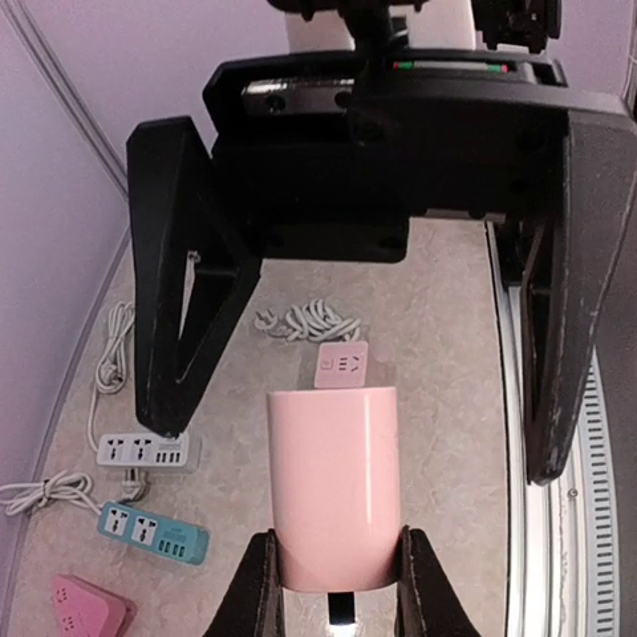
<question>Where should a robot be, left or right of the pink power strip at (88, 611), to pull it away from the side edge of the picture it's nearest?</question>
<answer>Right</answer>
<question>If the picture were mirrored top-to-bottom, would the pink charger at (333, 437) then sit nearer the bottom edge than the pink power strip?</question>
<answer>Yes</answer>
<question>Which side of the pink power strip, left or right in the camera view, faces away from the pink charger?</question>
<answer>Left</answer>
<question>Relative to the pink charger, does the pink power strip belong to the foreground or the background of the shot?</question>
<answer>The background</answer>
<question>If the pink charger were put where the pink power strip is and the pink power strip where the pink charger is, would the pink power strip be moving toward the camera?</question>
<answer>Yes</answer>
